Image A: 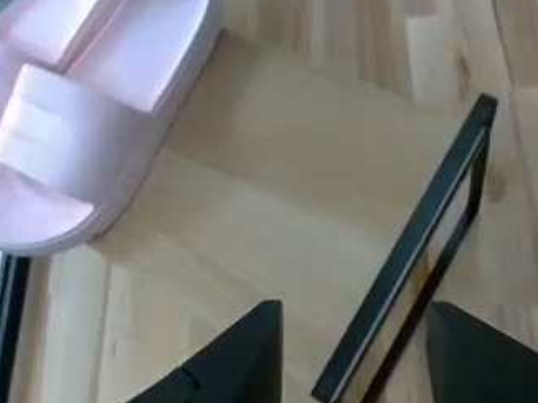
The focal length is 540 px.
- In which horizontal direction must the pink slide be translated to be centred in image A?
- Right.
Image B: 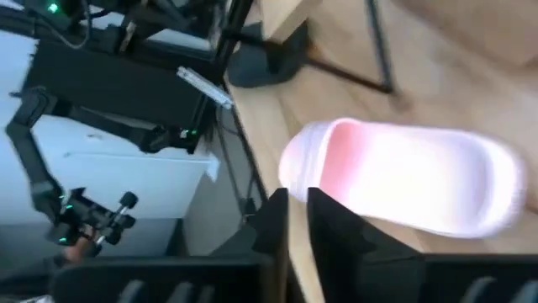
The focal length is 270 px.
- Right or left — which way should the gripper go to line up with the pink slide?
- Right.
